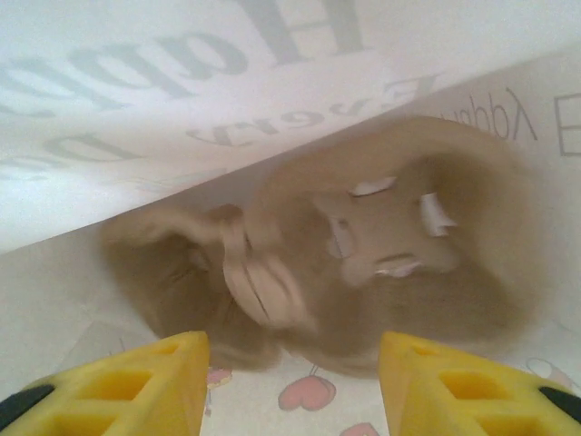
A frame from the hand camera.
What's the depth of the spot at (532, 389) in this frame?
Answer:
63 mm
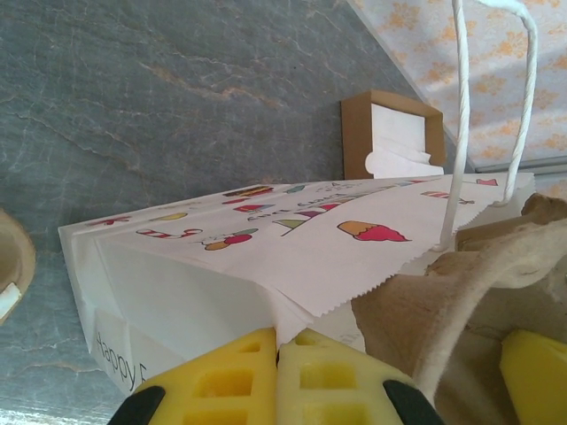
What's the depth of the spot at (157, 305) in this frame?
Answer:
147 mm
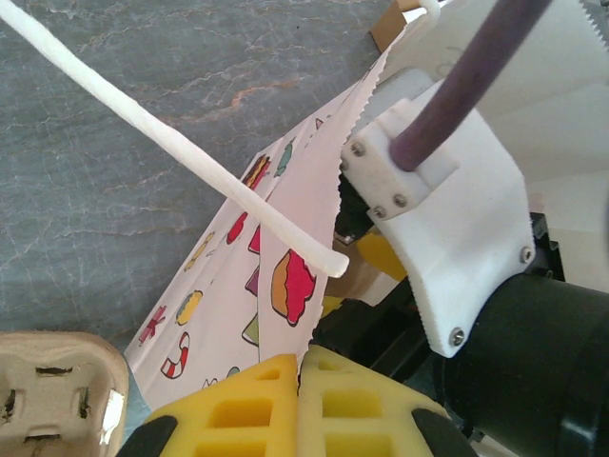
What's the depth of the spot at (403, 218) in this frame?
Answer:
99 mm
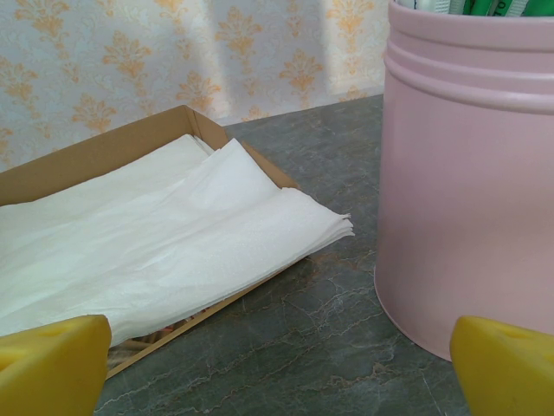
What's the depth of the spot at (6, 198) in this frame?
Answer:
298 mm
